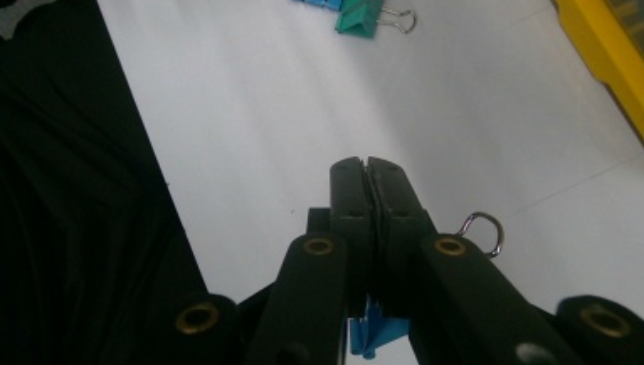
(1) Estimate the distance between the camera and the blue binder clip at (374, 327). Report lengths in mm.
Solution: The blue binder clip at (374, 327) sits 92 millimeters from the camera.
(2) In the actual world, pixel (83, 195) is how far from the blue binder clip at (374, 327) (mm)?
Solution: Straight-line distance, pixel (83, 195) to the blue binder clip at (374, 327): 329 millimeters.
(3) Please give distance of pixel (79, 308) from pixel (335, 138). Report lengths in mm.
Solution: In the real scene, pixel (79, 308) and pixel (335, 138) are separated by 259 millimeters, point to point.
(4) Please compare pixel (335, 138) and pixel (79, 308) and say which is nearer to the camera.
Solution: In the comparison between pixel (335, 138) and pixel (79, 308), the closer to the camera is pixel (335, 138).
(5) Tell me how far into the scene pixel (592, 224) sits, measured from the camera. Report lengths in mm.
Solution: The camera depth at pixel (592, 224) is 235 millimeters.
